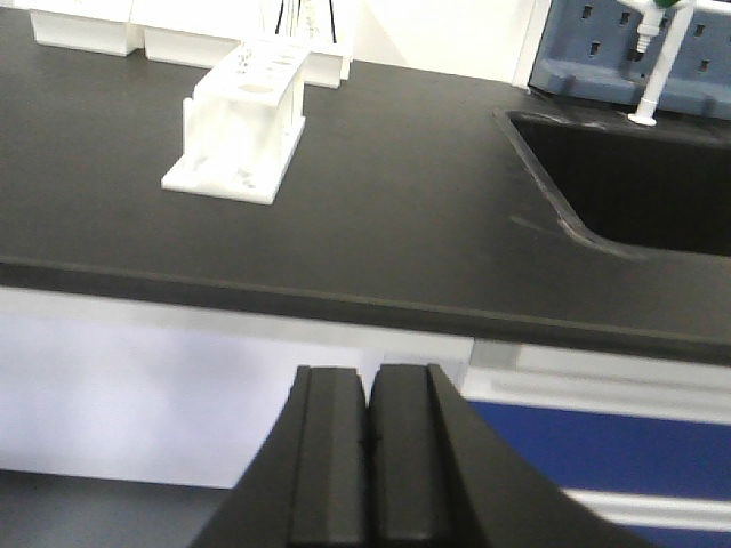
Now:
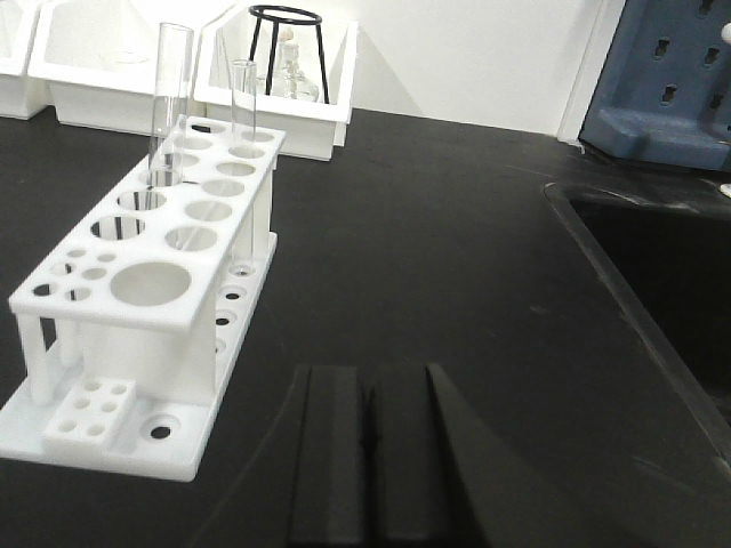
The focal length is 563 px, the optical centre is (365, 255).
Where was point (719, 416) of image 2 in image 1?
[568, 208]
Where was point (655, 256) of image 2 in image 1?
[573, 160]
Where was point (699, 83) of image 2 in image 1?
[617, 40]
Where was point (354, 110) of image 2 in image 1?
[355, 60]
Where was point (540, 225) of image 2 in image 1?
[484, 128]
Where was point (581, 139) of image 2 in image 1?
[529, 84]
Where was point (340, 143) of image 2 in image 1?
[345, 77]
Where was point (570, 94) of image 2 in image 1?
[521, 49]
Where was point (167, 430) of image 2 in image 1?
[254, 186]
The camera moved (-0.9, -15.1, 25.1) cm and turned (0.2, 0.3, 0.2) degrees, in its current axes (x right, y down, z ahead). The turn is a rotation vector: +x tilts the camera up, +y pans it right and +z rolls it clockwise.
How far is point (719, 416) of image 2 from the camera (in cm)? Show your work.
Same point in image 1: (568, 208)
Lens distortion: small
Without the rotation = (568, 208) rotated by (-0.2, -0.3, -0.2) degrees = (564, 209)
Shift in y = 209 − 416 = -207 px
Pixels from centre = 209 − 255 = -46 px
Depth = (focal length × move down − pixels from centre × move ahead) / shift = (563 × (-15.1) − (-46) × 25.1) / (-207) = (-8501.3 − (-1154.6)) / (-207) = -7346.7 / (-207) = 35.5 cm
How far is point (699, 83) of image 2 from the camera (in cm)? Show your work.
Same point in image 1: (617, 40)
Lens distortion: small
Without the rotation = (617, 40) rotated by (-0.2, -0.3, -0.2) degrees = (612, 42)
Shift in x = 612 − 699 = -87 px
Pixels from centre = 612 − 365 = 247 px
Depth = (focal length × move right − pixels from centre × move ahead) / shift = (563 × (-0.9) − 247 × 25.1) / (-87) = (-506.7 − 6199.7) / (-87) = -6706.4 / (-87) = 77.1 cm
